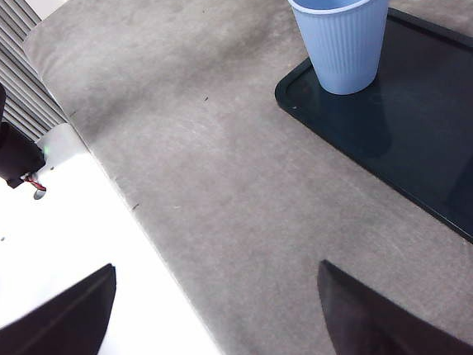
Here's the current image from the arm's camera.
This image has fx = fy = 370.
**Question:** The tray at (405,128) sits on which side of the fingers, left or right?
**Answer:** right

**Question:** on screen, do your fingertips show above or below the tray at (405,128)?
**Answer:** below

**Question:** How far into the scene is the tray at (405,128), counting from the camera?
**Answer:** 33 centimeters

